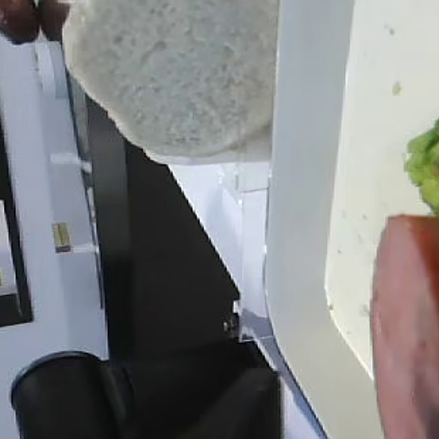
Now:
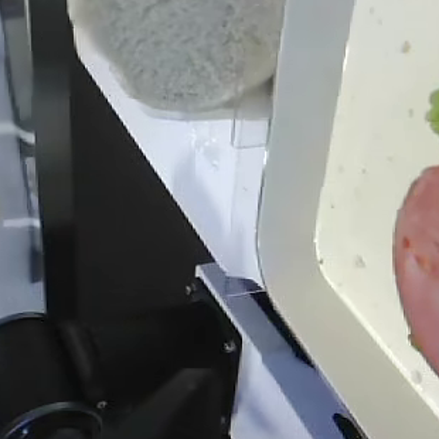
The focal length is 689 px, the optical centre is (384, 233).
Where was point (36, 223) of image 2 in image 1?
[96, 249]
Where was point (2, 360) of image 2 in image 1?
[43, 398]
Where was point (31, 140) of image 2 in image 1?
[89, 171]
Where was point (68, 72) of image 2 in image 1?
hidden
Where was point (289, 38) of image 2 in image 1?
[283, 81]
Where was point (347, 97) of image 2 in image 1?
[347, 138]
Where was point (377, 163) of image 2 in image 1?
[376, 208]
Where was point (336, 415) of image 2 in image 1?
out of view
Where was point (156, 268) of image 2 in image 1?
[201, 299]
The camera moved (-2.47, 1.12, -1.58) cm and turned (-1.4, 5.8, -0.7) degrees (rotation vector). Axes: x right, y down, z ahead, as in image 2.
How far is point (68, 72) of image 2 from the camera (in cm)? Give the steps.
In image 1: hidden, so can't triangulate
Depth ≈ 72.3 cm
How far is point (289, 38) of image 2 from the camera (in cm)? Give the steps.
In image 1: (283, 81)
Lens distortion: small
Without the rotation = (283, 81) rotated by (1.4, -5.8, 0.7) degrees = (212, 58)
Parallax in x = 212 - 289 = -77 px
Pixels from centre = 212 - 384 = -172 px
Depth = (focal length × move right - pixels from centre × move ahead) / parallax = (689 × (-2.47) - (-172) × (-1.58)) / (-77) = (-1701.83 - 271.76) / (-77) = -1973.59 / (-77) = 25.6 cm
